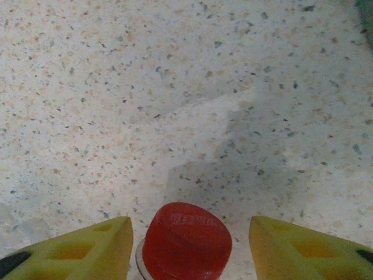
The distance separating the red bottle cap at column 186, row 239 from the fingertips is 0.6 centimetres.
